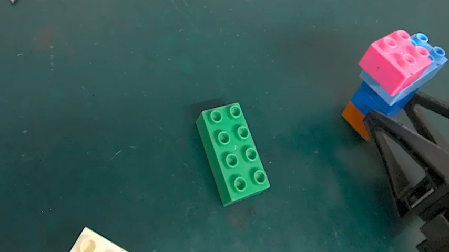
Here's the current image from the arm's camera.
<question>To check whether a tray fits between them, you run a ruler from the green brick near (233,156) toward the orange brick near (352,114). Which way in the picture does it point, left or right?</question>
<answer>right</answer>
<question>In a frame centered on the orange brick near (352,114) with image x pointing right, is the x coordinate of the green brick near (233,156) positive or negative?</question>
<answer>negative</answer>
